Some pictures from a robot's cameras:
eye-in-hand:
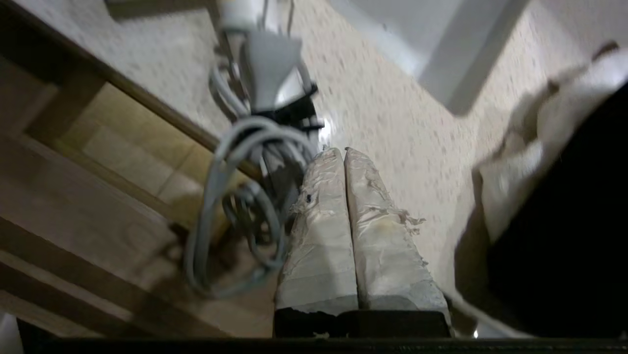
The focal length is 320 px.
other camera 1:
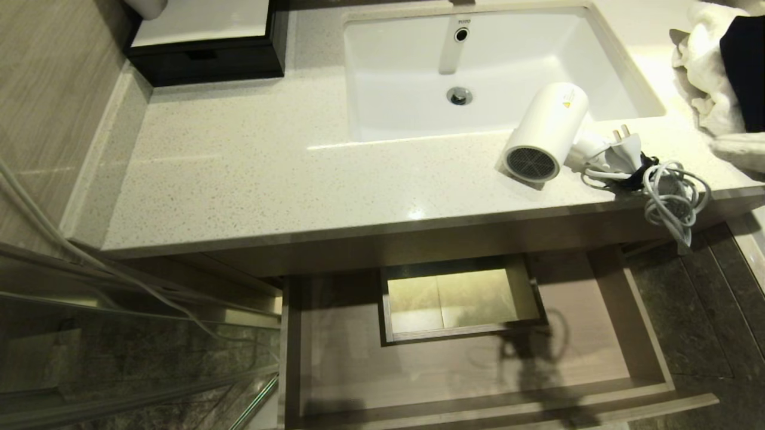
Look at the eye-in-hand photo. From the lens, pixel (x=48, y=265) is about twenty-three inches away.
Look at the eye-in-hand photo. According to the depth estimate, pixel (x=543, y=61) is twelve inches from the camera.
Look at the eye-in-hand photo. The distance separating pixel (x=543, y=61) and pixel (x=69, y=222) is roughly thirty-two inches.
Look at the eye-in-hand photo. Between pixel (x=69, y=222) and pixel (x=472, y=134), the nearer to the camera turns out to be pixel (x=472, y=134).
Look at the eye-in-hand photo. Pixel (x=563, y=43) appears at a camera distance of twelve inches.
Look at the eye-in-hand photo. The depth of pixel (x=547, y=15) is twelve inches.
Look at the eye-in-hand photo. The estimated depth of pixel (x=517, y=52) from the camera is eleven inches.
